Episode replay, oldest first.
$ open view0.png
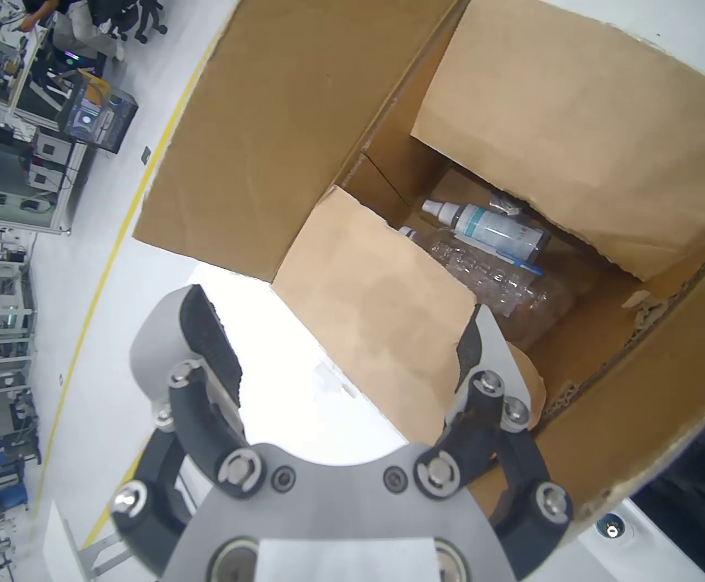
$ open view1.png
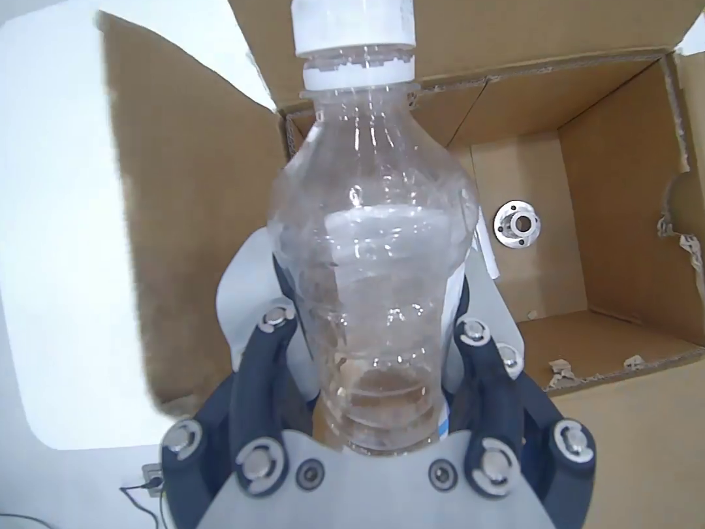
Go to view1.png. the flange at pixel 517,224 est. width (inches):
2.3
